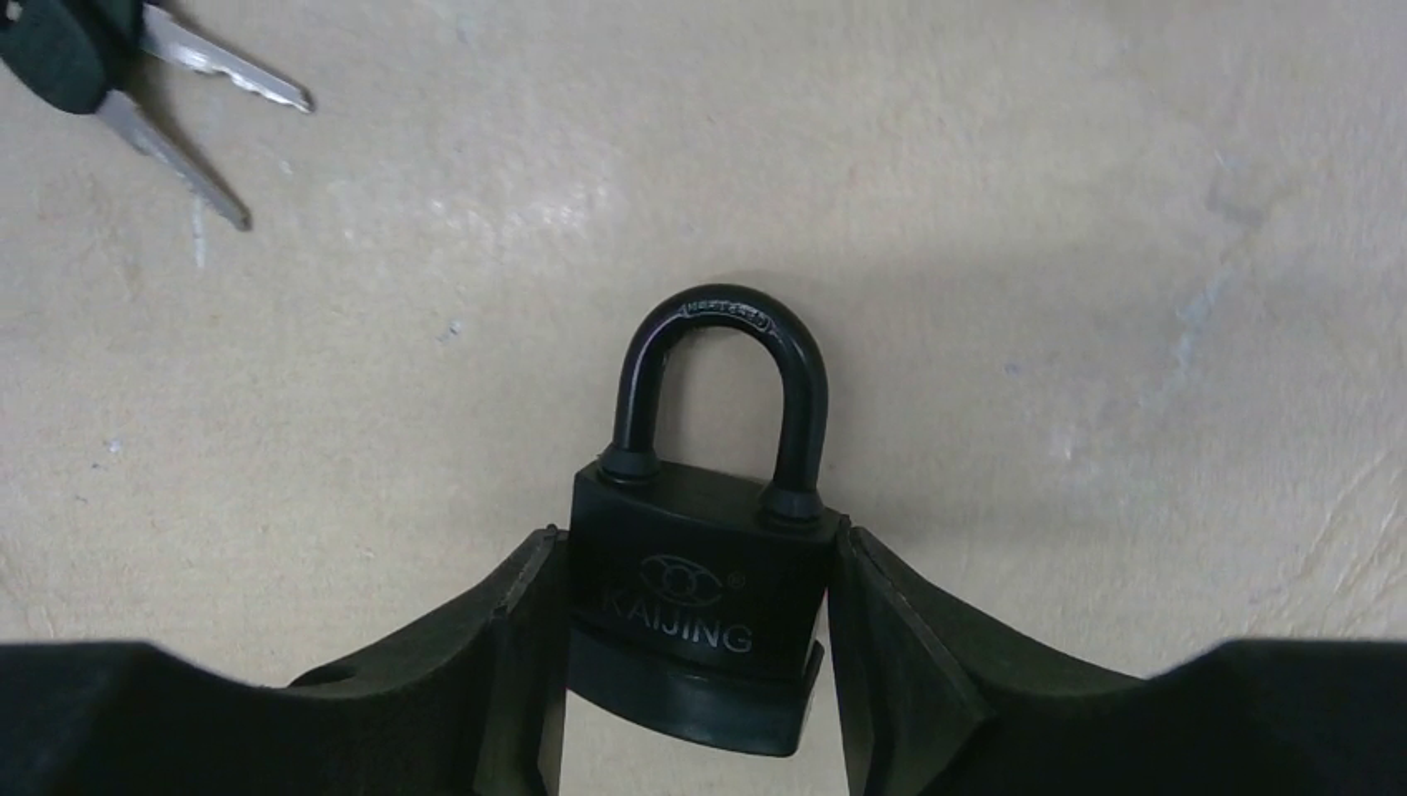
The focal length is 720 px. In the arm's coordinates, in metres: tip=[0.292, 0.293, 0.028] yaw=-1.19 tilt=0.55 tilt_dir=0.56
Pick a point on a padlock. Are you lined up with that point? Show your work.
Padlock: pixel (701, 546)
Going straight down, the gripper lands at: (707, 535)
Offset right in the image ≈ 0.000 m
Offset up in the image ≈ 0.006 m
Image right, in the arm's axes = (cos(yaw), sin(yaw)) = (cos(-1.19), sin(-1.19)) = (0.372, -0.928)
Image up, in the arm's axes = (-sin(yaw), cos(yaw)) = (0.928, 0.372)
Move = offset right · image right + offset up · image up = 0.000 · (0.372, -0.928) + 0.006 · (0.928, 0.372) = (0.006, 0.002) m
Goal = tip + move = (0.292, 0.293) + (0.006, 0.002) = (0.298, 0.295) m
Distance to move = √(0.006² + 0.002²) = 0.006 m
Lined up (within 0.02 m)? 0.006 < 0.02, so yes
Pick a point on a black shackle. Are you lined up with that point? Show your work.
Black shackle: pixel (740, 307)
Going straight down, the gripper lands at: (707, 535)
Offset right in the image ≈ 0.006 m
Offset up in the image ≈ 0.047 m
Image right, in the arm's axes = (cos(yaw), sin(yaw)) = (cos(-1.19), sin(-1.19)) = (0.372, -0.928)
Image up, in the arm's axes = (-sin(yaw), cos(yaw)) = (0.928, 0.372)
Move = offset right · image right + offset up · image up = 0.006 · (0.372, -0.928) + 0.047 · (0.928, 0.372) = (0.046, 0.012) m
Goal = tip + move = (0.292, 0.293) + (0.046, 0.012) = (0.338, 0.305) m
Distance to move = √(0.046² + 0.012²) = 0.048 m
Lined up (within 0.02 m)? 0.048 ≥ 0.02, so no
